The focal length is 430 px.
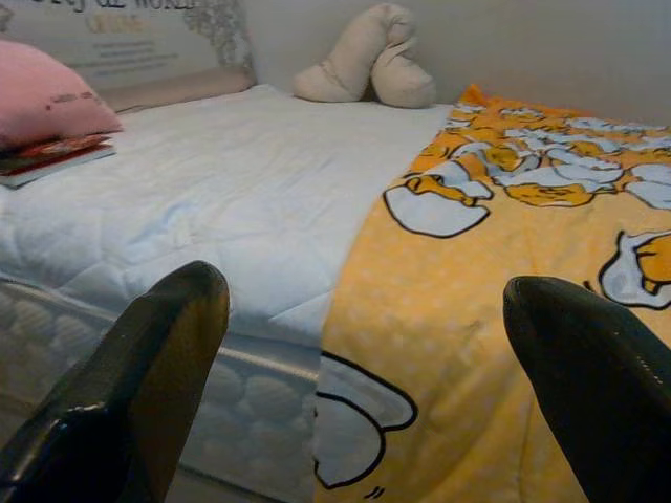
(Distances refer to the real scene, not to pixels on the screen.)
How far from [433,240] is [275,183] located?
0.29 m

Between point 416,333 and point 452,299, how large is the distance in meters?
0.05

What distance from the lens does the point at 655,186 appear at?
0.66 m

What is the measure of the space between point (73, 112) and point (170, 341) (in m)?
0.96

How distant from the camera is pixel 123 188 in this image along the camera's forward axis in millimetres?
639

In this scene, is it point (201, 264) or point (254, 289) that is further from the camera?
point (254, 289)

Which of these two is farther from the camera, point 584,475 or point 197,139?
point 197,139

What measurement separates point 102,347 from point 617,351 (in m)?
0.08

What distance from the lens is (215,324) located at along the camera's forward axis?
0.10 metres

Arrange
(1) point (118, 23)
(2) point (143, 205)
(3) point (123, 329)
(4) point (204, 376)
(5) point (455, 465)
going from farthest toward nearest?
1. (1) point (118, 23)
2. (2) point (143, 205)
3. (5) point (455, 465)
4. (4) point (204, 376)
5. (3) point (123, 329)

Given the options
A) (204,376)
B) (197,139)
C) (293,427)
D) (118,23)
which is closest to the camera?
(204,376)

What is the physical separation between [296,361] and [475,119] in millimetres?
960

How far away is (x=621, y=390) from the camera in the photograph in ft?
0.21

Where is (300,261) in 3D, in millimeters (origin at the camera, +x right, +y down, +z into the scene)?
(-38, 13, 482)

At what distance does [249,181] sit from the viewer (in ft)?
2.21

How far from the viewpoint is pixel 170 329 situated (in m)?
0.07

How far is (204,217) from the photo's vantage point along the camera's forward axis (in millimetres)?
562

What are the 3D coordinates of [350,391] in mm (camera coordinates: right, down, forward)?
(16, 137, 411)

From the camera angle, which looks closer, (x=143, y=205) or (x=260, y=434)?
(x=260, y=434)

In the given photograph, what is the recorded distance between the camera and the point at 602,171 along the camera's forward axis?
2.403 feet

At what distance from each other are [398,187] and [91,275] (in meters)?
0.42

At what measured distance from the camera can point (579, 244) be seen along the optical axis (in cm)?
46.4

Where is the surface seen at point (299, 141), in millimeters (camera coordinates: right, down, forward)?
(-74, -232, 908)
